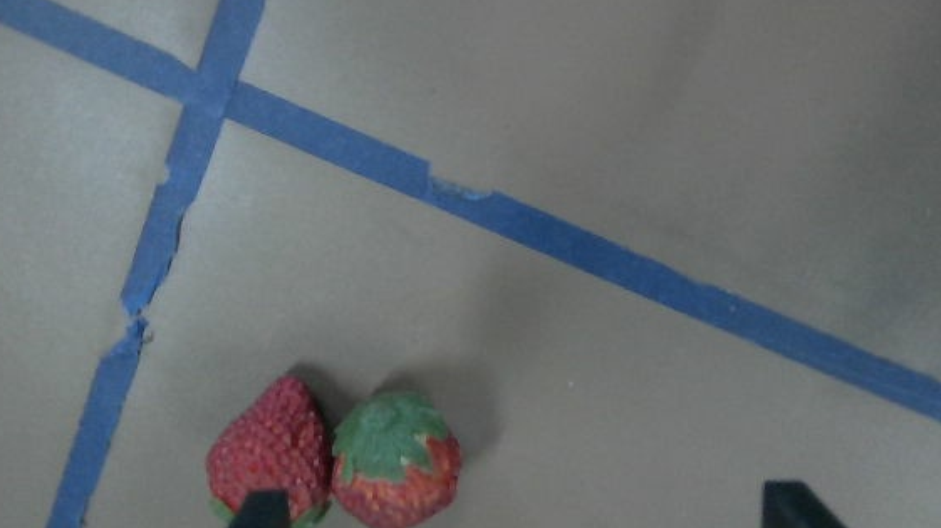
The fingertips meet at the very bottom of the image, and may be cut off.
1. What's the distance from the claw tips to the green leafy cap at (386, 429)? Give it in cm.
3.9 cm
